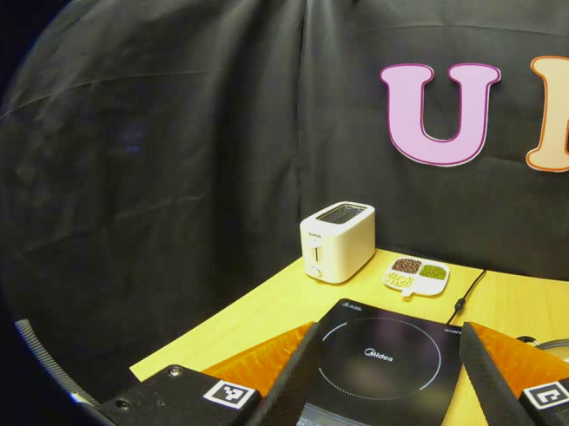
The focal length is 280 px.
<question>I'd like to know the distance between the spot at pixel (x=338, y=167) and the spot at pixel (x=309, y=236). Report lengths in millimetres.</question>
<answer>288 millimetres</answer>
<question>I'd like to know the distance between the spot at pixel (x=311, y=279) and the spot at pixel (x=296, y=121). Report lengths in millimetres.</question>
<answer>537 millimetres</answer>
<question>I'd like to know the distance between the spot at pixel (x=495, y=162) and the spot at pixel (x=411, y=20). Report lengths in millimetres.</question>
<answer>481 millimetres</answer>
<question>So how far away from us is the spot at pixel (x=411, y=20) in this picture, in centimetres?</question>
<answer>50.0 centimetres</answer>
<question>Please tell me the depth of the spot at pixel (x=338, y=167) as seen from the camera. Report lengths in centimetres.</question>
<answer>79.0 centimetres</answer>
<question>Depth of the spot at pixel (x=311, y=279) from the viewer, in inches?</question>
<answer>26.2 inches</answer>
